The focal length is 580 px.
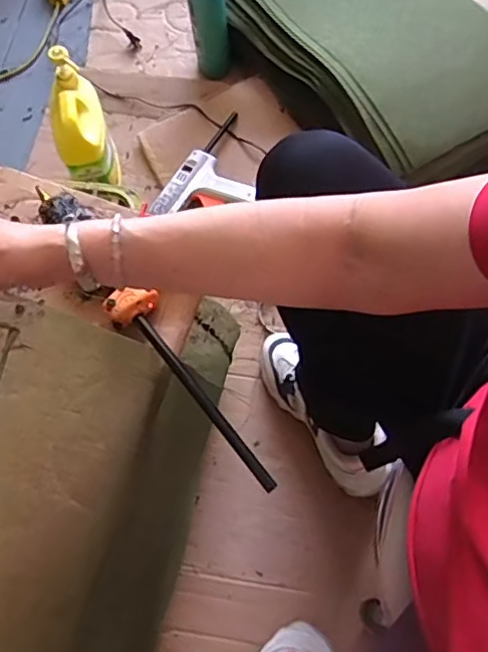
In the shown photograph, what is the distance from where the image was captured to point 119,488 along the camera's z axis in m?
0.525

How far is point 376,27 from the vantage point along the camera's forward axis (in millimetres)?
930

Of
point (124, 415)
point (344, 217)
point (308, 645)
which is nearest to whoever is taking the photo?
point (344, 217)

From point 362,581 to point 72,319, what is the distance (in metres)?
0.531

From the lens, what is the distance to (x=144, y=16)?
1.146 meters

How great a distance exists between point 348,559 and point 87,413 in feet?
1.510

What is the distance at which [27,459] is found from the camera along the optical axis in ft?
1.752

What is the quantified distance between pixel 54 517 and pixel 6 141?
0.808 metres

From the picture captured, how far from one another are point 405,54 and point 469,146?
0.188 metres

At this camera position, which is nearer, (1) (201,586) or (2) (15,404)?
(2) (15,404)

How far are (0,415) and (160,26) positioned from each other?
35.90 inches

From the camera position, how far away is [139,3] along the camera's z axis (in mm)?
1157

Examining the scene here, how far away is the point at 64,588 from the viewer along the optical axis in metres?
0.492

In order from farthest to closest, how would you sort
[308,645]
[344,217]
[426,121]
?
1. [426,121]
2. [308,645]
3. [344,217]

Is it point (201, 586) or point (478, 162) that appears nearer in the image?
point (201, 586)

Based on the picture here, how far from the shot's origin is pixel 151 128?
103.0cm

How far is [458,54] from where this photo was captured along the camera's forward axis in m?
0.903

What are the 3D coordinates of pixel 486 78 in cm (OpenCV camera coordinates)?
(39.3, -40.2, 89.3)

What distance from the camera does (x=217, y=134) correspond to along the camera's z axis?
1.018 m

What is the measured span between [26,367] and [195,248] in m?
0.256

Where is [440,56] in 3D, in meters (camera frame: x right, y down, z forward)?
(0.322, -0.444, 0.903)

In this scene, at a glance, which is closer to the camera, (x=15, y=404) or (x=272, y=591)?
(x=15, y=404)

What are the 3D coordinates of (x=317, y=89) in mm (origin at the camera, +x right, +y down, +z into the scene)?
(123, -394, 923)
